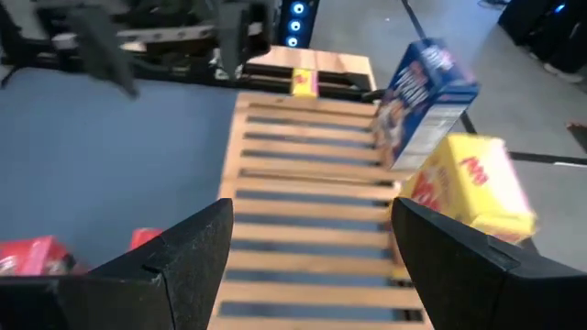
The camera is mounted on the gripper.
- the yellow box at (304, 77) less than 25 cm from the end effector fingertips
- No
